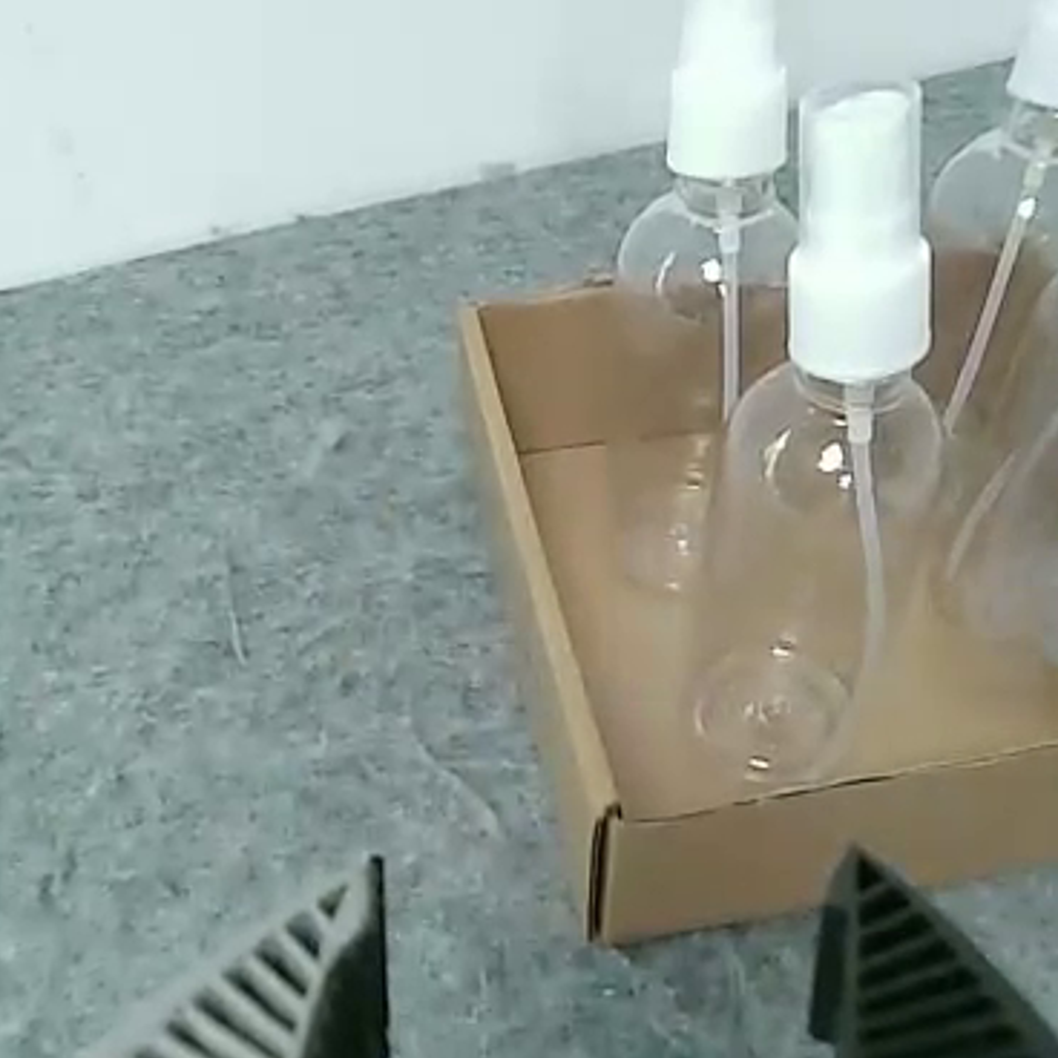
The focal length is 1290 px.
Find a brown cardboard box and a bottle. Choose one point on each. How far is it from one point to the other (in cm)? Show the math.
Brown cardboard box: pixel (987, 771), depth ≈ 24.2 cm
Bottle: pixel (829, 464), depth ≈ 23.0 cm
Offset across the image ≈ 6.4 cm
Depth offset = 24.2 − 23.0 = 1.2 cm
Distance = √(offset across the image² + depth offset²) = √(6.4² + 1.2²) = 6.5 cm
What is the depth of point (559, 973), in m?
0.267
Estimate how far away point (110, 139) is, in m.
0.408
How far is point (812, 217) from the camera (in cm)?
20.3
